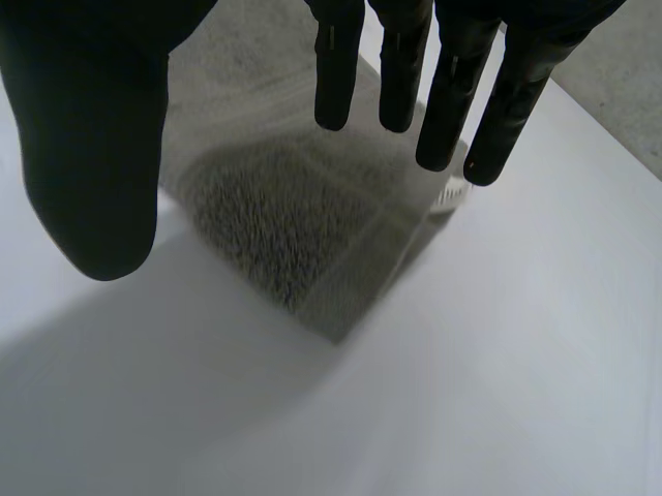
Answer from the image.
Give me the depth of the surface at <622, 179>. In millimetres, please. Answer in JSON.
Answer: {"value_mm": 465}
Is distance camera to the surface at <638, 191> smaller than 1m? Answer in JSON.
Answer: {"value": true}
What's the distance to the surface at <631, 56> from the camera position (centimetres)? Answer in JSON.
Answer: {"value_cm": 52.1}
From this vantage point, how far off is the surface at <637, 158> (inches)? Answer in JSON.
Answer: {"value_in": 22.1}
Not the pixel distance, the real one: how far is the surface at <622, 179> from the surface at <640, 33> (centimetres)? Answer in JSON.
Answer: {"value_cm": 20.1}
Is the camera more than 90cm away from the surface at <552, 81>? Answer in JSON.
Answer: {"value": false}
